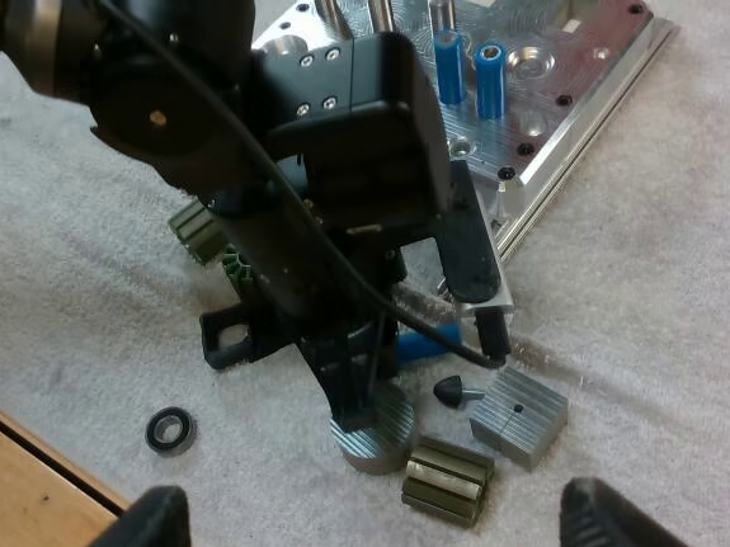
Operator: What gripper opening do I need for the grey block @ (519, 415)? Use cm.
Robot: ~4.6 centimeters.
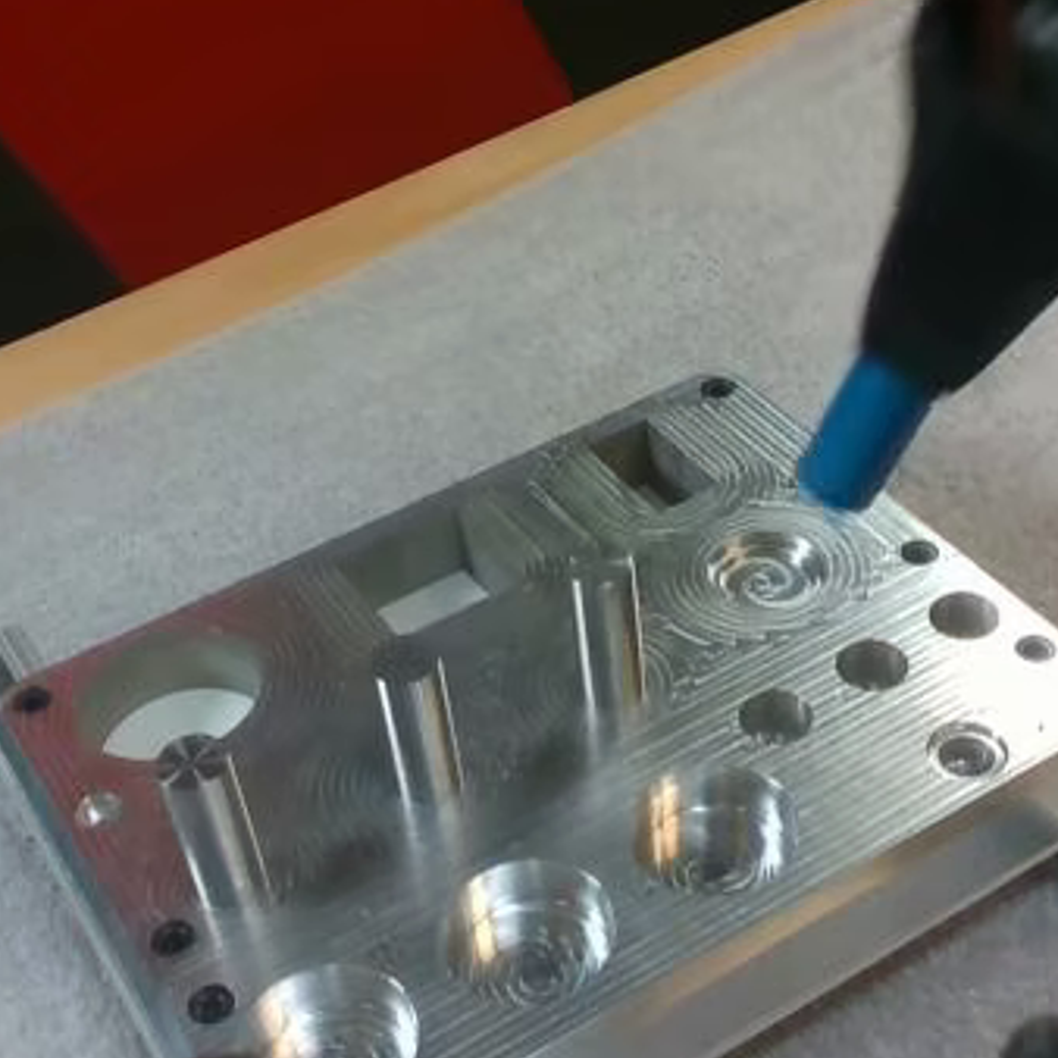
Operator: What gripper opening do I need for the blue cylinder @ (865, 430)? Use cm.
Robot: ~1.4 centimeters.
